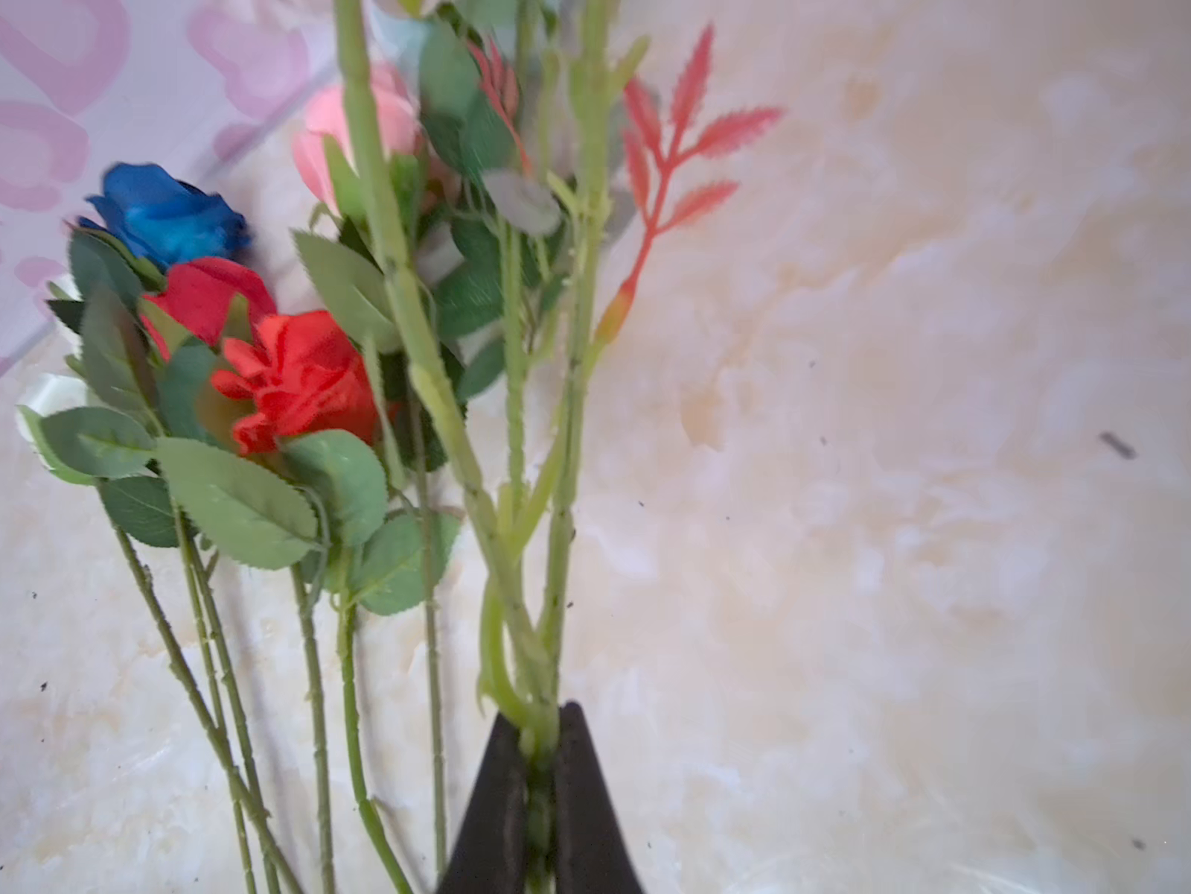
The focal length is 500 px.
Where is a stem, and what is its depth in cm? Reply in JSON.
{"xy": [371, 821], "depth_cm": 19.8}
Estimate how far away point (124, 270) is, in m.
0.23
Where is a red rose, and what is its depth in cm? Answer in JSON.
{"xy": [302, 377], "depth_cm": 18.0}
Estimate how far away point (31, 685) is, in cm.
30.3
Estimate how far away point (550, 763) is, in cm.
7.9
